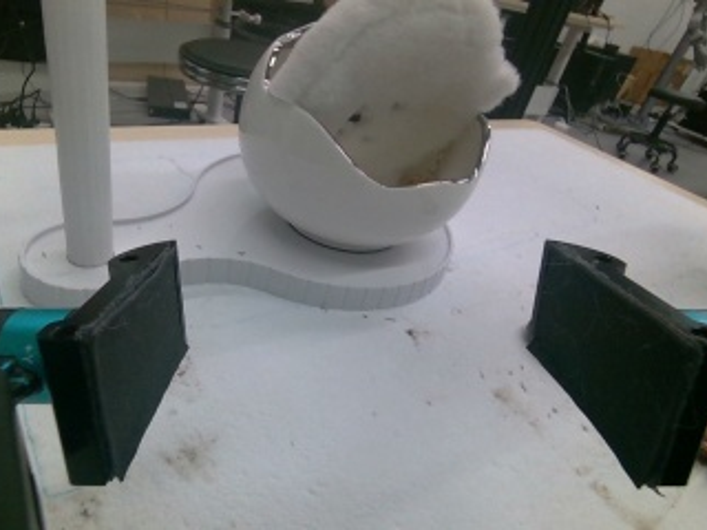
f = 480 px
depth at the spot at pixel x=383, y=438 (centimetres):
19.3
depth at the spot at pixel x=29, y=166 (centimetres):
28.7
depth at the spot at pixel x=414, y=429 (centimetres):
20.1
